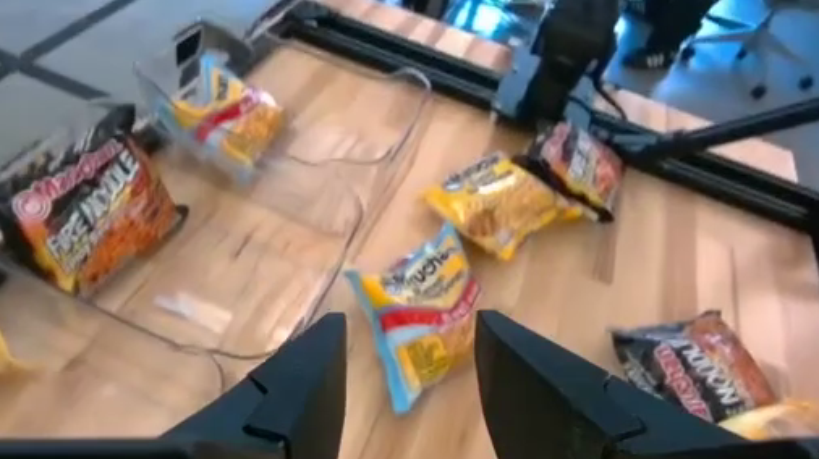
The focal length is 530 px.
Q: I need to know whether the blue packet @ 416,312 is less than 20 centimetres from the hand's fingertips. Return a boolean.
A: false
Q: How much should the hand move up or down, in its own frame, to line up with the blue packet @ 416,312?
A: down by 14.5 centimetres
